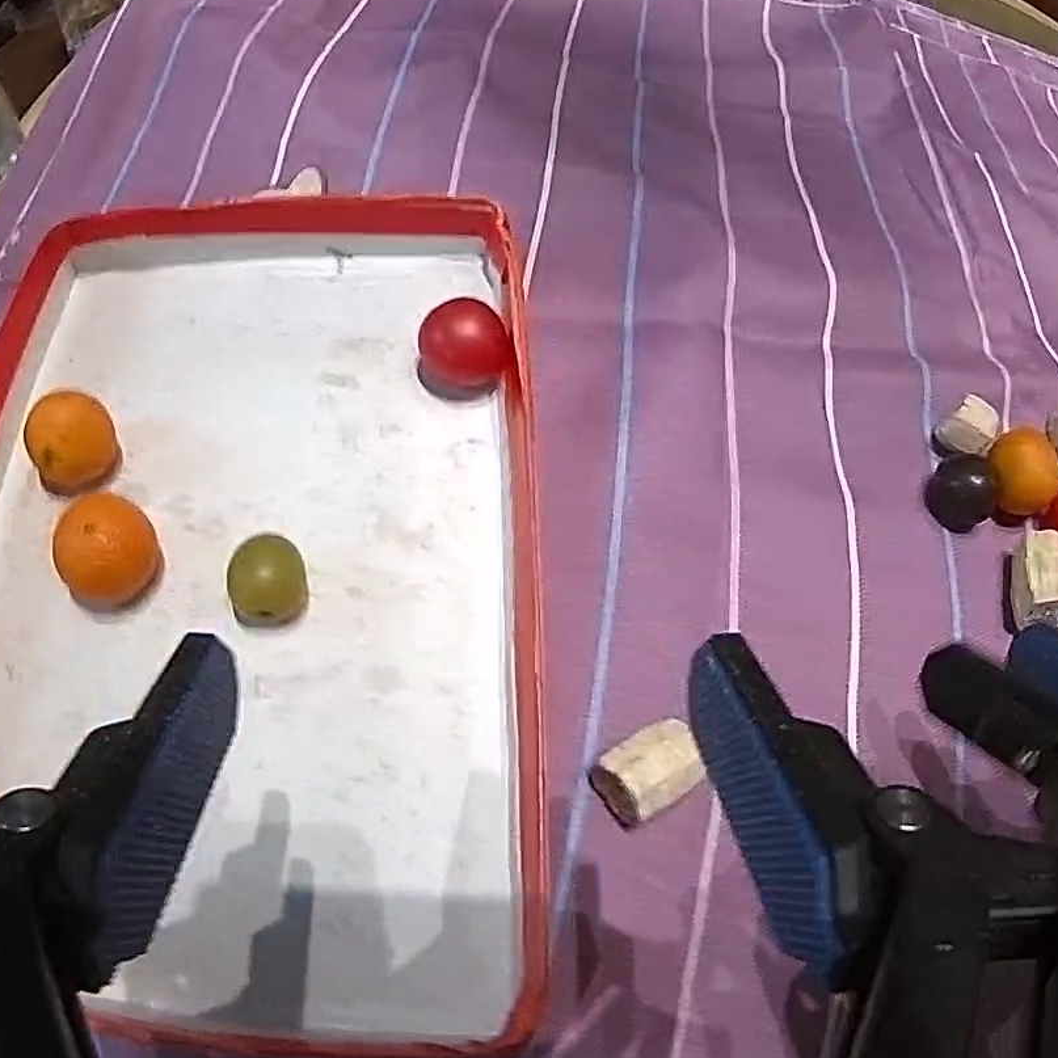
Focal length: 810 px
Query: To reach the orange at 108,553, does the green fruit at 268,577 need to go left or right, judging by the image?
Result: left
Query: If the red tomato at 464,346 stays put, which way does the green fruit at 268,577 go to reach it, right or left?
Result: right
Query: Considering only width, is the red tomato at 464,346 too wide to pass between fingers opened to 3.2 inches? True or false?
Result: false
